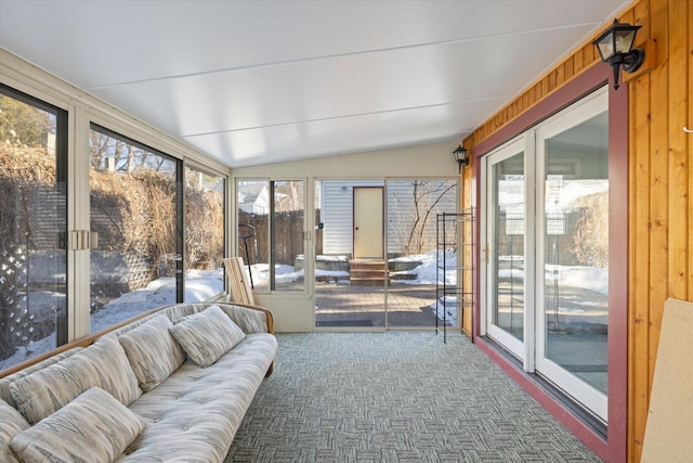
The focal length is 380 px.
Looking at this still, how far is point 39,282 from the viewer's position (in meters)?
2.11

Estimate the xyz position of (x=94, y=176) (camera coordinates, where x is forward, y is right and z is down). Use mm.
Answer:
(2578, -1731, -380)

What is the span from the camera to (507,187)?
3.89 meters

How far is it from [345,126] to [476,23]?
181cm

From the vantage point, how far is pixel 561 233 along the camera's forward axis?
9.46ft

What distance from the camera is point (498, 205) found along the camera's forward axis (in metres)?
4.14

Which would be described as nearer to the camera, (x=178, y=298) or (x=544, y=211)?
(x=544, y=211)

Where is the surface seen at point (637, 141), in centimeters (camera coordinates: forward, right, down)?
(196, 152, -47)

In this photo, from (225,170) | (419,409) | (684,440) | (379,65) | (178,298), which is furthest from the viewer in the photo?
(225,170)

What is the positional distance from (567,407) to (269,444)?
2.06 m

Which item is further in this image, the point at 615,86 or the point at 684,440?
the point at 615,86

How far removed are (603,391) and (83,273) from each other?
3.43 meters

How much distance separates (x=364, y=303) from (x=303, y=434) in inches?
114

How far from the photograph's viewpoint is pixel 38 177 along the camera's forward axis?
2.10m

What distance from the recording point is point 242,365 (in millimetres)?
2648

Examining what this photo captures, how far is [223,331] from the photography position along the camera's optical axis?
3090 millimetres

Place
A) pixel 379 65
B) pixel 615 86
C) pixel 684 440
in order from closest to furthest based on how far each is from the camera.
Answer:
pixel 684 440 → pixel 615 86 → pixel 379 65

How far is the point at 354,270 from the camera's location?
5.33 meters

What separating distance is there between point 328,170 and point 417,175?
1202 millimetres

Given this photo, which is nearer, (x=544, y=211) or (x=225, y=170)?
(x=544, y=211)

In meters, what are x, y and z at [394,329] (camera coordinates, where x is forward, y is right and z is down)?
(5.10, 0.66, 1.33)

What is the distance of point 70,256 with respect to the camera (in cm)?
229

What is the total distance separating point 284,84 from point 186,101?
708 millimetres
